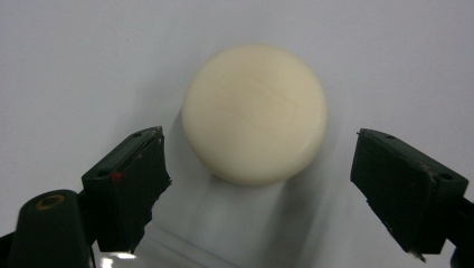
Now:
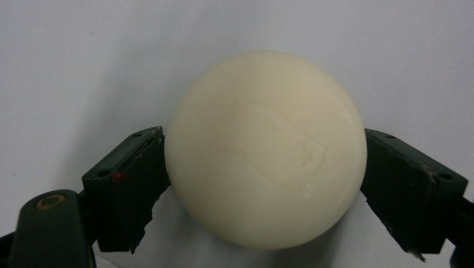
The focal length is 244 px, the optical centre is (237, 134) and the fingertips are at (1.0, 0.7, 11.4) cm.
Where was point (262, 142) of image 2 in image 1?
[251, 103]
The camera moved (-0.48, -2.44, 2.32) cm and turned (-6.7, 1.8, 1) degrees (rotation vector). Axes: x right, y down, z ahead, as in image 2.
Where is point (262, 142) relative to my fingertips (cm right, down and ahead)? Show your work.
Same point in image 1: (251, 103)
Lens distortion: small
With the camera's turn undone = (251, 103) rotated by (6.7, -1.8, -1) degrees = (243, 73)
Disparity in y = 73 - 142 = -69 px
Pixels from centre = 73 - 134 = -61 px
Depth = (focal length * move down - pixels from centre * move ahead) / disparity = (244 * (-2.44) - (-61) * 2.32) / (-69) = (-595.36 - (-141.52)) / (-69) = -453.84 / (-69) = 6.6 cm
Right of the camera = (x - centre x) * depth / focal length = (262 - 237) * 6.6 / 244 = 0.7 cm
Down from the camera = (y - centre y) * depth / focal length = (142 - 134) * 6.6 / 244 = 0.2 cm
From the fingertips = (right, down, depth) - fingertips = (0.7, 0.2, 6.6) - (1.0, 0.7, 11.4) = (-0.3, -0.5, -4.8) cm
Is that point where the fingertips would close? no
